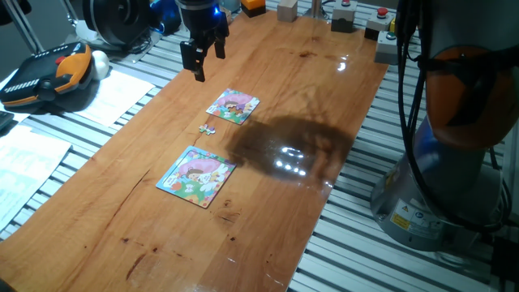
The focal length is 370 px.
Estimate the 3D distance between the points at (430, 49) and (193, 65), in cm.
43.9
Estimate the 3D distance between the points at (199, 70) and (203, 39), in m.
0.067
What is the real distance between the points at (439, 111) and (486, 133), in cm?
6.5
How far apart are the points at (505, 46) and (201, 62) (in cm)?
52.9
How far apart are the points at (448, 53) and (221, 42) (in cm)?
48.5
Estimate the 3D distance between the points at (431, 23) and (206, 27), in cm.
40.8
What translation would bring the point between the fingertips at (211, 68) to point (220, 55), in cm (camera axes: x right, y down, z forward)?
1.8, -3.4, 1.9
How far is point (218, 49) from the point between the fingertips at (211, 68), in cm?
4.9
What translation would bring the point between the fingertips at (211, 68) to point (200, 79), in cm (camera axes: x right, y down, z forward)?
-1.7, 3.1, -4.0
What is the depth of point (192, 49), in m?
0.729
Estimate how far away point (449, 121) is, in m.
0.512
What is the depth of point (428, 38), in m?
0.509
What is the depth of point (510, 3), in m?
0.441
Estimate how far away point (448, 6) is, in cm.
46.9
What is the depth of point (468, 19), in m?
0.460
